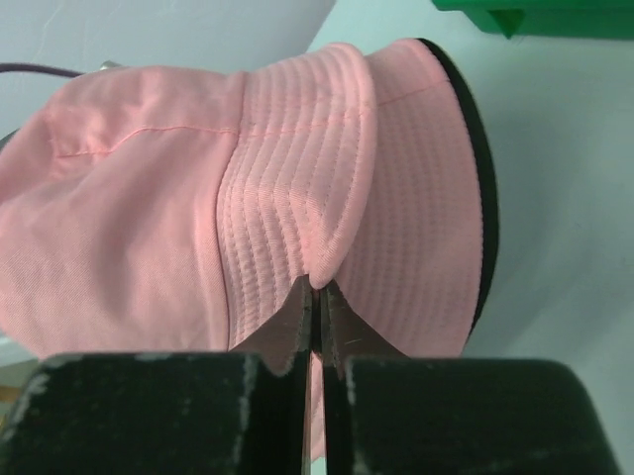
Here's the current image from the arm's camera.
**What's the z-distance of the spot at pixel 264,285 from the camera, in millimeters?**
Roughly 153 millimeters.

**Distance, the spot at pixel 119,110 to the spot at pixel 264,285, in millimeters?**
Around 120 millimeters.

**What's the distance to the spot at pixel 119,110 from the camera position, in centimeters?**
19.3 centimeters, roughly.

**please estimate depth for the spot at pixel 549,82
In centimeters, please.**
The spot at pixel 549,82 sits about 28.2 centimeters away.

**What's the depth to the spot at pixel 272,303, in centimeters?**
15.2 centimeters from the camera.

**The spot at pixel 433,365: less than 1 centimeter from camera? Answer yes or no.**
no

